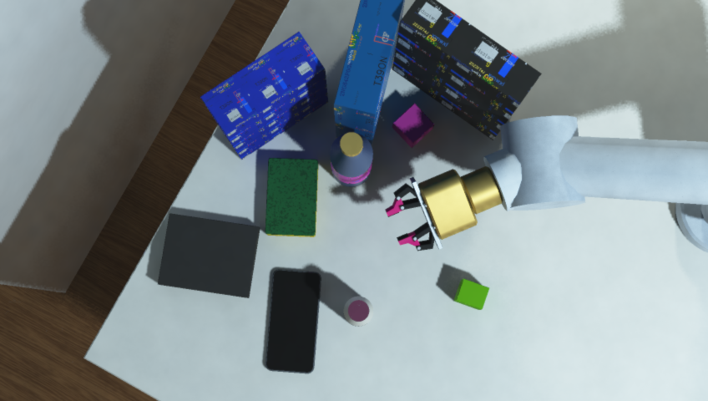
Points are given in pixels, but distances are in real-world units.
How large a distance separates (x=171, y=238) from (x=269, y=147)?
0.655 feet

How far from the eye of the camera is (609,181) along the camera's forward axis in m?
1.583

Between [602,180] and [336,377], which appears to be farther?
[336,377]

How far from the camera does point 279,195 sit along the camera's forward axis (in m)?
1.787

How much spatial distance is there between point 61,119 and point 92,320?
30.70 inches

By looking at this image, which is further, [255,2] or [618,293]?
[255,2]

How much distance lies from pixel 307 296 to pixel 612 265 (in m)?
0.455

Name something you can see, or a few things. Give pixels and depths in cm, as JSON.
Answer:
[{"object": "box", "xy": [367, 67], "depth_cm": 155.9}]

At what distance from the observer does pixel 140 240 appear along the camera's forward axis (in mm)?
2730

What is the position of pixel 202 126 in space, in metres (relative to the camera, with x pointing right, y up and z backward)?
(-0.344, 0.168, -2.758)

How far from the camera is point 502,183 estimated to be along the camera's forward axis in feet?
5.316

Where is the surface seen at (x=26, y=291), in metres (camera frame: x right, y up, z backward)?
(-0.733, -0.203, -2.717)

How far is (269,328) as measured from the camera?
5.860 feet

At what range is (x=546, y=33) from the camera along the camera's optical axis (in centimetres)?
184.3

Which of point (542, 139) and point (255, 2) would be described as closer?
point (542, 139)

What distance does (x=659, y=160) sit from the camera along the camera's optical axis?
1.553 meters

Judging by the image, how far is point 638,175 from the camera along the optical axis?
1.564 metres

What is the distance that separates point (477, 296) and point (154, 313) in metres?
0.476
